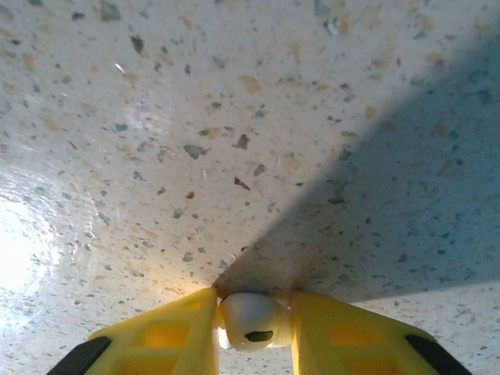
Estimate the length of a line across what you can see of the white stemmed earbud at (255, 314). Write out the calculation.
Actual size ≈ 1.5 cm
Edges: (255, 294), (255, 349)
Apparent size = 349 − 294 = 55 px
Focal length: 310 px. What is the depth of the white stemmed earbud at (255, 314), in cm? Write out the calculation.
Depth = focal length × actual size / apparent size = 310 × 1.5 / 55 = 8.5 cm
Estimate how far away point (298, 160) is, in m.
0.061
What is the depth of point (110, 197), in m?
0.071
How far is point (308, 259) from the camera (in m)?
0.079
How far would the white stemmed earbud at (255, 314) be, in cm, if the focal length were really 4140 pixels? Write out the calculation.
Depth = focal length × actual size / apparent size = 4140 × 1.5 / 55 = 112.9 cm
